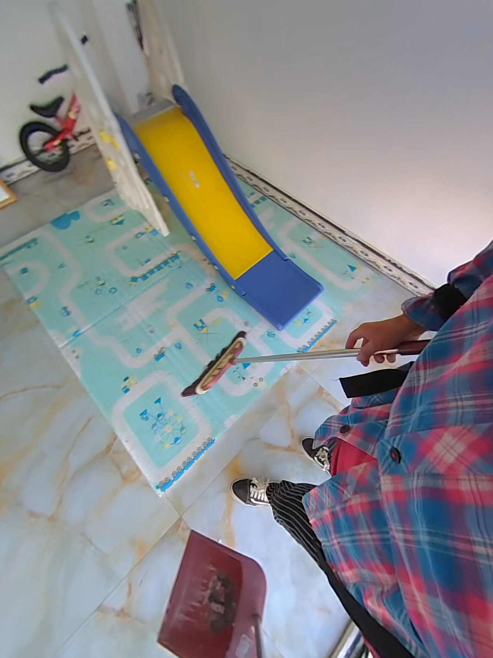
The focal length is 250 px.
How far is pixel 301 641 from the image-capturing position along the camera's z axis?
2.808 feet

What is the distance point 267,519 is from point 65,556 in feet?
2.474

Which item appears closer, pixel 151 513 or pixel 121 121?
pixel 151 513

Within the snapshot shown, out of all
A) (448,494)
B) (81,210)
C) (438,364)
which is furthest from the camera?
(81,210)

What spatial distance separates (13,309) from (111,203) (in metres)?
0.912

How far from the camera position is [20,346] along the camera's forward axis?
1.294 metres

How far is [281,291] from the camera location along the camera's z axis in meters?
1.407

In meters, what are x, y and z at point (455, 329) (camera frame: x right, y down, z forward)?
(0.185, 0.000, 0.225)

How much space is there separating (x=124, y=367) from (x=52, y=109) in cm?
193.9

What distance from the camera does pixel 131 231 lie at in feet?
5.186

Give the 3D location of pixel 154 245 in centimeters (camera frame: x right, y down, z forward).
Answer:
(-58.8, -53.2, 161.9)

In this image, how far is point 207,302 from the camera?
55.02 inches

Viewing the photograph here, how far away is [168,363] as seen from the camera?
4.070 feet

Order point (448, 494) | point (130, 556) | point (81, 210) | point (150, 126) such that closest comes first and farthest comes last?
point (448, 494) < point (130, 556) < point (150, 126) < point (81, 210)

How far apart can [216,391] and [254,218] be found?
3.286 feet

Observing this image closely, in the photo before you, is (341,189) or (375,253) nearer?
(341,189)

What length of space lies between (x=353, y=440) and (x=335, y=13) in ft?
1.390

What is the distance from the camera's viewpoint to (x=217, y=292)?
1428mm

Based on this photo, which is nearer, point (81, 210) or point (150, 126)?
point (150, 126)

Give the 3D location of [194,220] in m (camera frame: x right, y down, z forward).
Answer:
(-0.298, -0.627, 1.465)

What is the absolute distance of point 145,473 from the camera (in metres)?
1.045

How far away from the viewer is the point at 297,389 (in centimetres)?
119.5

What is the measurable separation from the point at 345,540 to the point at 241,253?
4.730 ft
